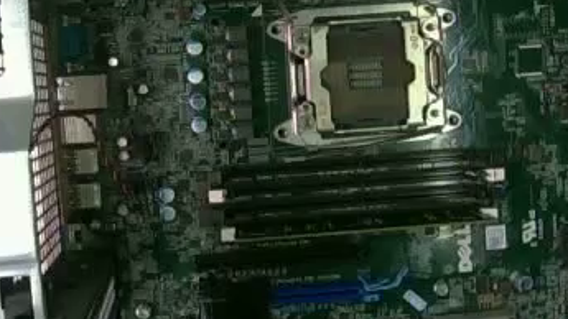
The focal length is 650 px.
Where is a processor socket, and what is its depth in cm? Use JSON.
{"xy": [366, 81], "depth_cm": 35.1}
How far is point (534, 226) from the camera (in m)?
0.358
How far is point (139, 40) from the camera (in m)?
0.350
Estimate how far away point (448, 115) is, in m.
0.354
